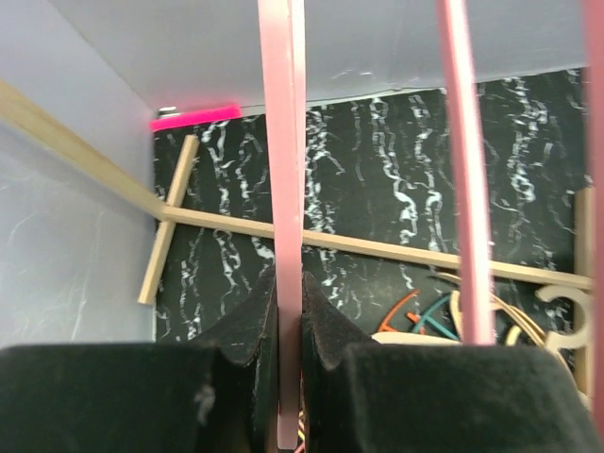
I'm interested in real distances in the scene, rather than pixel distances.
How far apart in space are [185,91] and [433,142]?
40.1 centimetres

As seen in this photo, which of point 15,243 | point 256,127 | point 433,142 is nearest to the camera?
point 15,243

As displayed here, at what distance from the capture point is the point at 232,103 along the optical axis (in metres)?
0.626

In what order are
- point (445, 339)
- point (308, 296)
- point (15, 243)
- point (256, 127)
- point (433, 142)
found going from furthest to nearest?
point (256, 127) > point (433, 142) > point (445, 339) > point (15, 243) > point (308, 296)

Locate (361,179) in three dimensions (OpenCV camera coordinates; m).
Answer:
(0.102, -0.075, 0.567)

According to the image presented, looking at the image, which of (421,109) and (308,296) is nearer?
(308,296)

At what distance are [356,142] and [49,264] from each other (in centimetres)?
44.2

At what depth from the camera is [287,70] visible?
10.4 cm

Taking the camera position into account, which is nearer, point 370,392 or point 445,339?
point 370,392

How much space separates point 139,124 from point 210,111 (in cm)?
11.8

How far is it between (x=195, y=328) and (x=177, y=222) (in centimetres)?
16.4

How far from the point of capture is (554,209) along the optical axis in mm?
522

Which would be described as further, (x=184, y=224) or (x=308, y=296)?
(x=184, y=224)

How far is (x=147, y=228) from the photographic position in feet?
1.939

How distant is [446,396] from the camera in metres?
0.031

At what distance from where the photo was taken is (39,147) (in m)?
0.383

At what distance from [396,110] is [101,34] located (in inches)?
16.99

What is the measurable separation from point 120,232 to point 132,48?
0.253 metres

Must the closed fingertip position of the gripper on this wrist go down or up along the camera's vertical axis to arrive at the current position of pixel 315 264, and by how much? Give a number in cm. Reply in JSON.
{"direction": "down", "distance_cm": 3.3}

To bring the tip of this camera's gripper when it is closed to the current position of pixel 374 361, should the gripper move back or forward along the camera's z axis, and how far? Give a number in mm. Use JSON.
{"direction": "back", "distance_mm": 116}

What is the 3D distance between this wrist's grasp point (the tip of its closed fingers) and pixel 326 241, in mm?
369

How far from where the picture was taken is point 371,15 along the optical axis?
0.468 meters

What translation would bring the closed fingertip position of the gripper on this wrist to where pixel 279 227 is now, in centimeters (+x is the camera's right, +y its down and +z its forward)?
(-0.3, -1.9, -4.0)

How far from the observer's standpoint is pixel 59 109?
1.392 ft

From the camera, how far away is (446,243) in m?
0.530

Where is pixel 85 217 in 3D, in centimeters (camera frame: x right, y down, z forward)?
(-25.7, -1.4, 45.0)

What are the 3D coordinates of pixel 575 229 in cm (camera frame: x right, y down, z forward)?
(39.2, 0.1, 51.2)
